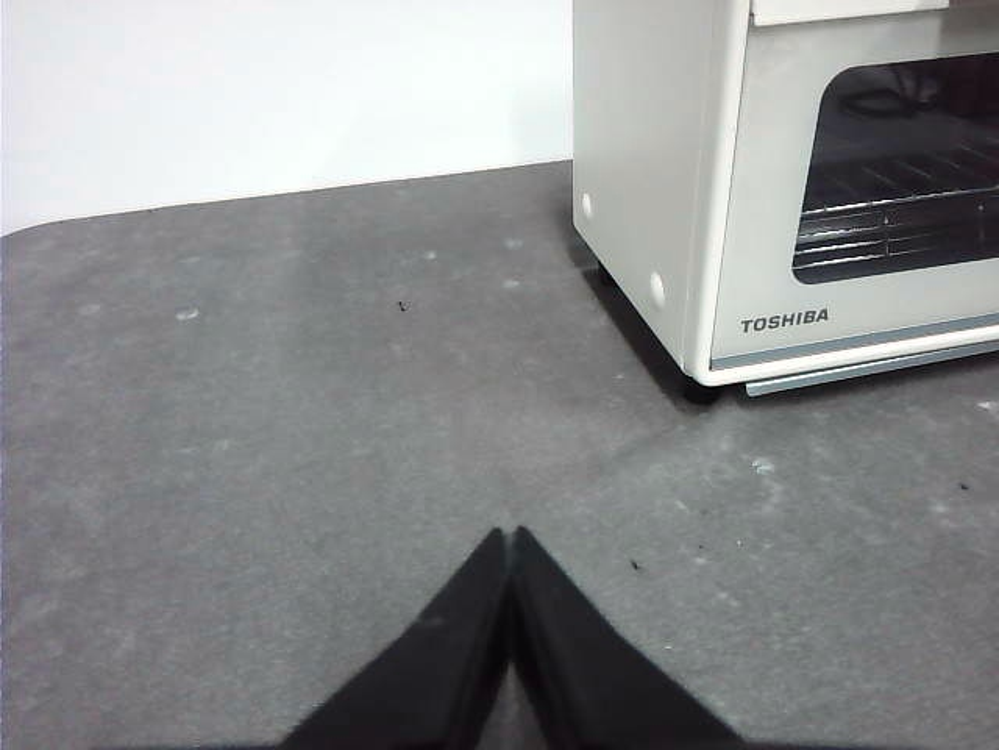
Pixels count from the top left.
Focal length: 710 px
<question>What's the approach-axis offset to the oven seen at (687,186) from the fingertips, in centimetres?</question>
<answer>Still 20.1 cm.</answer>
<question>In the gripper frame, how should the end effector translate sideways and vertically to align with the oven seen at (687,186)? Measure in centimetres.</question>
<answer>Move 7.2 cm right and 4.1 cm up.</answer>
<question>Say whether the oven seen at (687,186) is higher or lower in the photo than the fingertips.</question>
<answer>In the photo, the oven seen at (687,186) appears higher than the fingertips.</answer>
